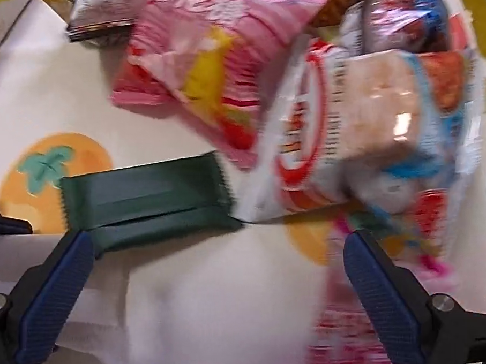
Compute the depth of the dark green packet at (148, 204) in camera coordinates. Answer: 16.5 centimetres
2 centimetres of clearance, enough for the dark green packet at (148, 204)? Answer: no
